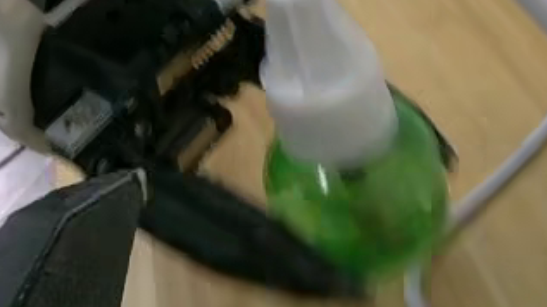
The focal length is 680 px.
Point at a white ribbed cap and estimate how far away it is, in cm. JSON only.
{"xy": [330, 104], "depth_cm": 15.4}
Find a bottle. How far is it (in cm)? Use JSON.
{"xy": [352, 173], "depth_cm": 16.6}
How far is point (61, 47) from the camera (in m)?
0.184
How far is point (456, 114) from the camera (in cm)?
37.5
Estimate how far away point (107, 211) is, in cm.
8.8
